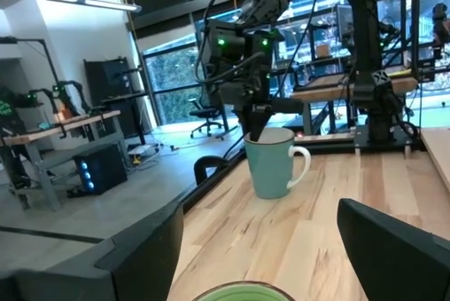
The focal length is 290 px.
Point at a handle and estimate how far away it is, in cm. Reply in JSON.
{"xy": [301, 150], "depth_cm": 56.7}
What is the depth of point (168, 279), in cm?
9.1
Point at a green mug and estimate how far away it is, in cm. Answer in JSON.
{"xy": [244, 300], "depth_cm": 20.4}
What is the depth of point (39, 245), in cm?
238.6
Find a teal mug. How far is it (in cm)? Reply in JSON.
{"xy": [269, 151], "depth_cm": 52.4}
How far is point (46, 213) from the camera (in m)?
3.05
